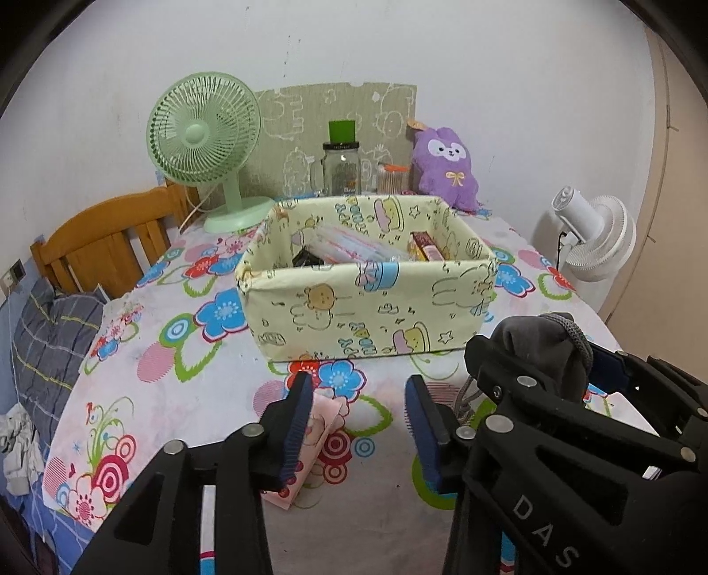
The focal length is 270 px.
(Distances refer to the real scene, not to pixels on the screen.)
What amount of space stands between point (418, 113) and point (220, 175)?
46.0 centimetres

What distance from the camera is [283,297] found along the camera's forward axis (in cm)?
17.9

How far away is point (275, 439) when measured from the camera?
71 mm

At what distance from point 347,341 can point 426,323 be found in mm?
65

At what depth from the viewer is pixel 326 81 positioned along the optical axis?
44.7 centimetres

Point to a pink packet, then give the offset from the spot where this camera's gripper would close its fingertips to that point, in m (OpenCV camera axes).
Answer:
(310, 447), offset (-0.032, 0.063, 0.044)

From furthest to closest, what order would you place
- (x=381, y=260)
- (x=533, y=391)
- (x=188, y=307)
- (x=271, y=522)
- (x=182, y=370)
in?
(x=188, y=307), (x=182, y=370), (x=381, y=260), (x=271, y=522), (x=533, y=391)

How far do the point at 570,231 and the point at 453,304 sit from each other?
665mm

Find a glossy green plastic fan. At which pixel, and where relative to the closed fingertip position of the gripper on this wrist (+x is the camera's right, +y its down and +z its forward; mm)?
[204, 133], offset (-241, -313, 184)

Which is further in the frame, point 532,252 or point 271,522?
point 532,252

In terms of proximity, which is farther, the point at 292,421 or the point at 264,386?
the point at 264,386

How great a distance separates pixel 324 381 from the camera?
0.730ft

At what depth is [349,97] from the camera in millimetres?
477

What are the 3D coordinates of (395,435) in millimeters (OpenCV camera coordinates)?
(29, 92, 184)

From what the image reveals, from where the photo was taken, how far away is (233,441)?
67 millimetres

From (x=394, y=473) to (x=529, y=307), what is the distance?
25.2 centimetres

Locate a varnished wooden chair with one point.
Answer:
[105, 238]

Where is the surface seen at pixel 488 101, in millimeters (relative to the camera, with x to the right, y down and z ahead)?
(332, -523, 475)

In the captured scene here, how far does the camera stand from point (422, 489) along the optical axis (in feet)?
0.492

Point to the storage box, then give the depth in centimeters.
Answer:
(367, 310), 19.6 centimeters

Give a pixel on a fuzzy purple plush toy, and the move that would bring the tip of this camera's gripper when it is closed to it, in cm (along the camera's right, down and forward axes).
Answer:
[447, 170], offset (18.7, -32.2, 35.8)

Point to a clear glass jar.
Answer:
(343, 170)

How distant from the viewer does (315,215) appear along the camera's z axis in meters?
0.290
